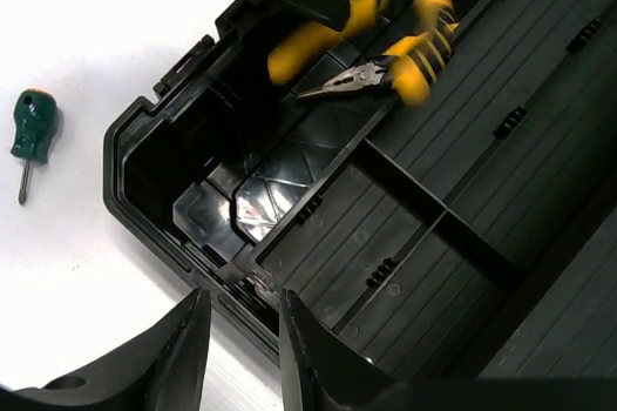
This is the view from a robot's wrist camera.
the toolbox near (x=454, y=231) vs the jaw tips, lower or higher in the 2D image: higher
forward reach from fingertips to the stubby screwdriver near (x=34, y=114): 9.8 in
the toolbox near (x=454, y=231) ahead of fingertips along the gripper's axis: 3.0 in
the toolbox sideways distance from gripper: right 4.1 in
